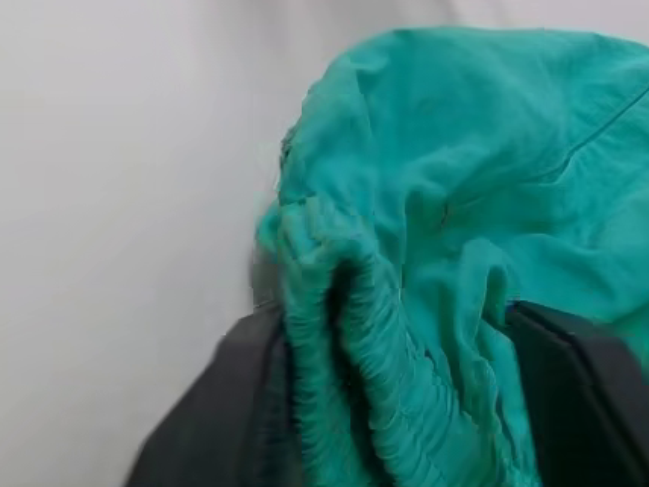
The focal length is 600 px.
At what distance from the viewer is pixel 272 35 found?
0.168 meters

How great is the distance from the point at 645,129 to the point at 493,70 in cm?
6.1

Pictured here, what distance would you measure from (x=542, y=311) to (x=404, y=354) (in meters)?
0.023

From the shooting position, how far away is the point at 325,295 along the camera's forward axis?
3.41 inches

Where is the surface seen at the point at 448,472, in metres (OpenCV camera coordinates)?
(0.021, 0.038, 0.099)

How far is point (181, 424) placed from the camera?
0.069 meters

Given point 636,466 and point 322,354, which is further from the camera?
point 322,354

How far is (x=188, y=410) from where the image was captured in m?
0.070

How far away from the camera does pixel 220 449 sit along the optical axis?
0.065m

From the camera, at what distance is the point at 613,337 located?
0.078 m

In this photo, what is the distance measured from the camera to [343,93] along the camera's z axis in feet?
0.393

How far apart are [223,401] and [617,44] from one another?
0.615ft

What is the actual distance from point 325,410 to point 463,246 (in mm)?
59

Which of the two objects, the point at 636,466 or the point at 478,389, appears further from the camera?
the point at 478,389

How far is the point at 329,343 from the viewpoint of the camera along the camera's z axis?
0.295 ft

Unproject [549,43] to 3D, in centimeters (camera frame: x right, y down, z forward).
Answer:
(6.8, -6.0, 18.0)

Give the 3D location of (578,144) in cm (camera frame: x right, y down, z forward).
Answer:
(7.2, -2.8, 16.7)

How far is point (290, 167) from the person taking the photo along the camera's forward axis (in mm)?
108

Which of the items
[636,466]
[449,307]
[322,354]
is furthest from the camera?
[449,307]

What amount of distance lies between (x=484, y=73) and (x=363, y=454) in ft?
0.312

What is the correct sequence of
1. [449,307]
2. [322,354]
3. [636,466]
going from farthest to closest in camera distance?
1. [449,307]
2. [322,354]
3. [636,466]

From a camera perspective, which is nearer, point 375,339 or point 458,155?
point 375,339
